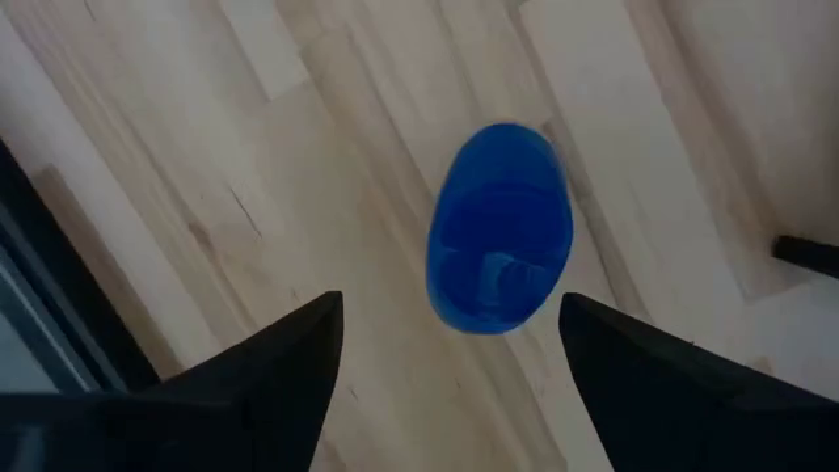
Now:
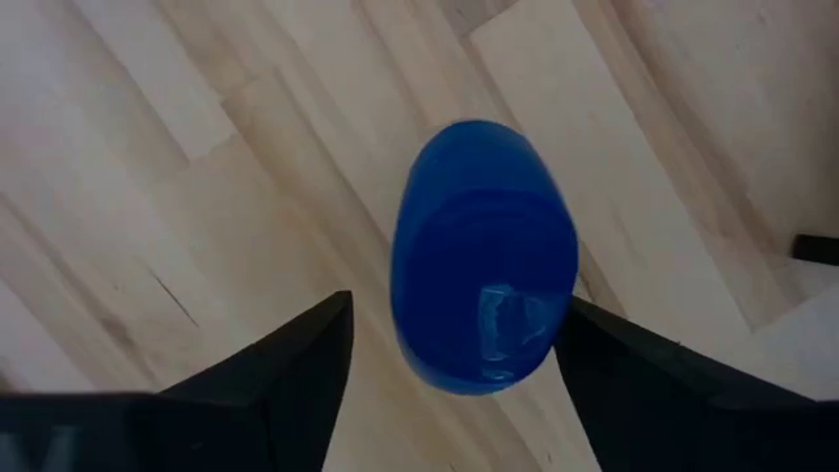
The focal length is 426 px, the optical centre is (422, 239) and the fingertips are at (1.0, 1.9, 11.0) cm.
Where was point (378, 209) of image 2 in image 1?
[426, 168]
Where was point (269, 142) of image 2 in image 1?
[336, 91]
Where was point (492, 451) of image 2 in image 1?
[492, 377]
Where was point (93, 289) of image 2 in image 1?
[185, 197]
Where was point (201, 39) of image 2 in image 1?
out of view
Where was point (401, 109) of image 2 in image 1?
[453, 80]
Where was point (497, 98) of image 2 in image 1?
[541, 75]
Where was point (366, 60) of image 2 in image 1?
[426, 30]
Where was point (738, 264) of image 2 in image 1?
[740, 244]
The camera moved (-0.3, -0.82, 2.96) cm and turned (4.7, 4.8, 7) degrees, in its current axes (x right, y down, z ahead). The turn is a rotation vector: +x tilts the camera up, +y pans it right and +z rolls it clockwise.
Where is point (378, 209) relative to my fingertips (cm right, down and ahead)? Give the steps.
In image 1: (426, 168)
Lens distortion: small
With the camera's turn undone = (426, 168) rotated by (-4.7, -4.8, -7) degrees = (384, 205)
Shift in x = 384 - 378 = 6 px, too small to triangulate
Estimated depth ≈ 17.2 cm
Right of the camera = (x - centre x) · depth / focal length = (378 - 422) · 17.2 / 426 = -1.8 cm
Down from the camera = (y - centre y) · depth / focal length = (209 - 239) · 17.2 / 426 = -1.2 cm
From the fingertips = (right, down, depth) - fingertips = (-1.8, -1.2, 17.2) - (1.0, 1.9, 11.0) = (-2.8, -3.1, 6.2) cm
If I closed now, would that point be between the fingertips? no
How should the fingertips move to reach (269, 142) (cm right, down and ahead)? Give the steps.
In image 1: (336, 91)
Lens distortion: small
With the camera's turn undone = (336, 91) rotated by (-4.7, -4.8, -7) degrees = (285, 140)
Shift in x = 285 - 269 = 16 px
Pixels from centre = 285 - 422 = -137 px
Depth = (focal length · move right - pixels from centre · move ahead) / shift = (426 · (-0.3) - (-137) · 2.96) / 16 = (-127.8 - (-405.52)) / 16 = 277.72 / 16 = 17.4 cm
Right of the camera = (x - centre x) · depth / focal length = (269 - 422) · 17.4 / 426 = -6.2 cm
Down from the camera = (y - centre y) · depth / focal length = (142 - 239) · 17.4 / 426 = -4.0 cm
From the fingertips = (right, down, depth) - fingertips = (-6.2, -4.0, 17.4) - (1.0, 1.9, 11.0) = (-7.2, -5.9, 6.4) cm
If I closed now, would that point be between the fingertips? no
